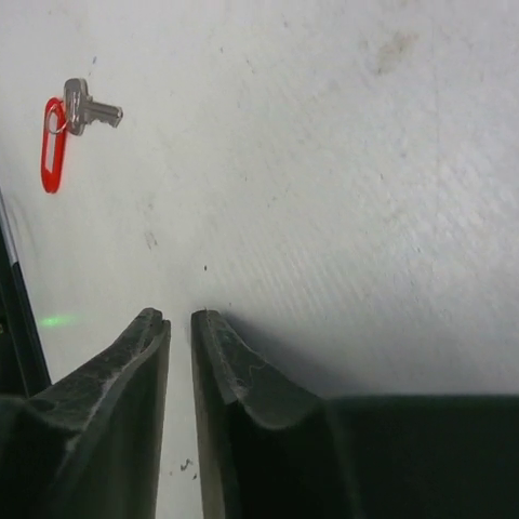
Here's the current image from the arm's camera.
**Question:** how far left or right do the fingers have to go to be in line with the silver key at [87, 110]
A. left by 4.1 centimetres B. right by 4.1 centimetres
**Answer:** A. left by 4.1 centimetres

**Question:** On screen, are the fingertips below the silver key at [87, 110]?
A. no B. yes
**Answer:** B. yes

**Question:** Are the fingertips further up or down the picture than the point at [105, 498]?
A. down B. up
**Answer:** B. up

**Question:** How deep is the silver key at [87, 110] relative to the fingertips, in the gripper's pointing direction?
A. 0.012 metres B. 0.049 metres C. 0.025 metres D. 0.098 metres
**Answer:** D. 0.098 metres

